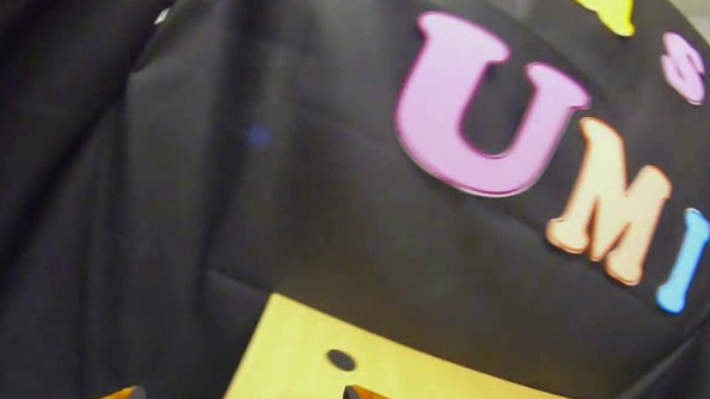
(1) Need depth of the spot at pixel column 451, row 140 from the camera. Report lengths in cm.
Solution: 63.2 cm
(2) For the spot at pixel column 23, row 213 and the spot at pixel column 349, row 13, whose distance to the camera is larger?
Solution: The spot at pixel column 349, row 13
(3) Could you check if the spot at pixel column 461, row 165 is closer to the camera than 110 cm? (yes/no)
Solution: Yes
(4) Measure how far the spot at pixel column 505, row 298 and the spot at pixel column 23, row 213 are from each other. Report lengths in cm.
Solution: 86.6 cm
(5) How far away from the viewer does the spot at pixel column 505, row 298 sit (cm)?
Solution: 70.1 cm
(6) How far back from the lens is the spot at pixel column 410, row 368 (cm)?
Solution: 62.2 cm
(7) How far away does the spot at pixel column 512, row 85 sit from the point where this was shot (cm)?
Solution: 61.7 cm
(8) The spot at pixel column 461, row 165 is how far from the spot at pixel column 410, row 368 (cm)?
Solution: 40.8 cm
